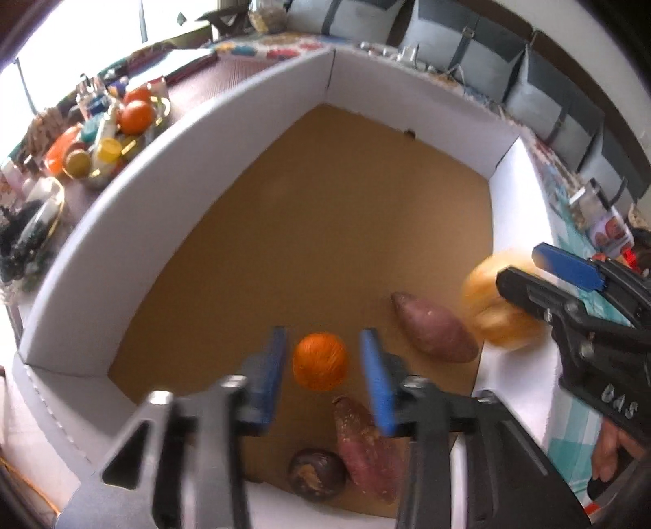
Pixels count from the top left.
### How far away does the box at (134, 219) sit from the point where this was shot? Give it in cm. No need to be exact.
13 cm

